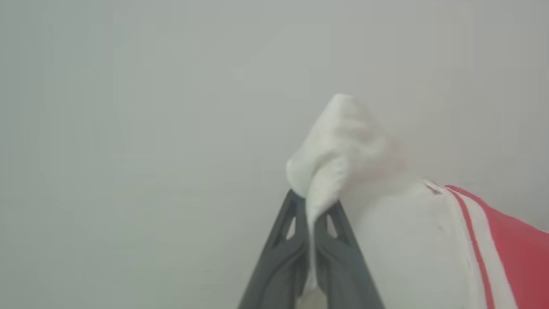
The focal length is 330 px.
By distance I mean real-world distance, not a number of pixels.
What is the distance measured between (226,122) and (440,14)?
0.805 feet

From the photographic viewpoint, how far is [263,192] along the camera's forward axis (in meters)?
0.374

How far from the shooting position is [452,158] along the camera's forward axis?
34.3 centimetres

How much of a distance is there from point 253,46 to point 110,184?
21.5cm

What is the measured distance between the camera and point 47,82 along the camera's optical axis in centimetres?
35.9

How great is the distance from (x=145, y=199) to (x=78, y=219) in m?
0.083

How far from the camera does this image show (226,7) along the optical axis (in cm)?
32.8

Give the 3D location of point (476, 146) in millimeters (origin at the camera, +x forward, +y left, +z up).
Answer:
(337, -222, 10)

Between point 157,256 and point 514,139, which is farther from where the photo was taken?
point 157,256

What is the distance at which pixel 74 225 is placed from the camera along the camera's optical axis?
405 millimetres

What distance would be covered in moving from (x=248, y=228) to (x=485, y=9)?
350mm

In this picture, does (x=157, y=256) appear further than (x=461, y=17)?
Yes

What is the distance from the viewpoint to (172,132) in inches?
14.26

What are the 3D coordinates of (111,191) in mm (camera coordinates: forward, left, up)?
(388, 177, -41)

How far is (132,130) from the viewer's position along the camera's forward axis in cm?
36.5

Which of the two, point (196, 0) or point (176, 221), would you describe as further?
point (176, 221)

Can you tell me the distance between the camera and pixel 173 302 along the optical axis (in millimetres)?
428
